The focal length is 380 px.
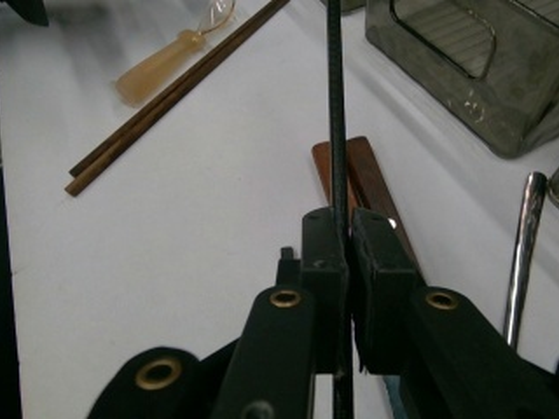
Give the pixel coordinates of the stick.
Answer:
(336, 105)

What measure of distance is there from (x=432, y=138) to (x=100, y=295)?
199 mm

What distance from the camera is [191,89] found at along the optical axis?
275 mm

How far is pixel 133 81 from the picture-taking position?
0.867 ft

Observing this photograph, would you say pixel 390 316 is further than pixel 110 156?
No

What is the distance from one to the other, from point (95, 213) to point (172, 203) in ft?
0.148

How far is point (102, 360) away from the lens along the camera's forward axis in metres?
0.176

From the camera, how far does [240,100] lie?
261mm

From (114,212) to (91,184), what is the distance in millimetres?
30

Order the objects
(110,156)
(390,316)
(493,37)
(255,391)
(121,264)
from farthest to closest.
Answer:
(110,156) > (121,264) > (493,37) > (390,316) > (255,391)

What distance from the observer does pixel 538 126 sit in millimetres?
184

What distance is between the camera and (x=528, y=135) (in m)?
0.187

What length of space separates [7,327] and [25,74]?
195 millimetres

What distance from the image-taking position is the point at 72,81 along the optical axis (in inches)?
11.85

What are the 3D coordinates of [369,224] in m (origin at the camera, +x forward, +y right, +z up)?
(0.091, 0.022, -0.004)

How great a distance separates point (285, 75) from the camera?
269 millimetres

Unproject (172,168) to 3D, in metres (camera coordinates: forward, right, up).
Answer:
(0.236, -0.065, 0.025)

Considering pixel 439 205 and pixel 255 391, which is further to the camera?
pixel 439 205
